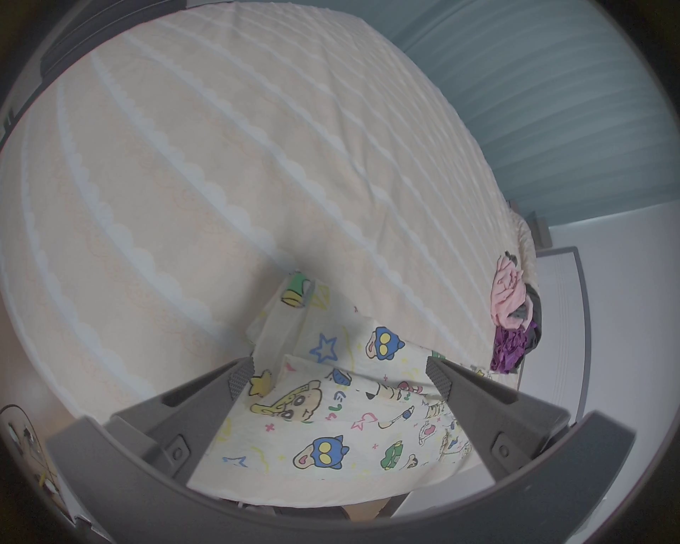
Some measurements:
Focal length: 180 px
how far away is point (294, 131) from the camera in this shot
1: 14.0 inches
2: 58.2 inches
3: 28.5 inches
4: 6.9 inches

4

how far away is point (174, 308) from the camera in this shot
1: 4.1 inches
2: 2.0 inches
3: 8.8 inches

1

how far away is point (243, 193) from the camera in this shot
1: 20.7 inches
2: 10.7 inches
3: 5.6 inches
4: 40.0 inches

3

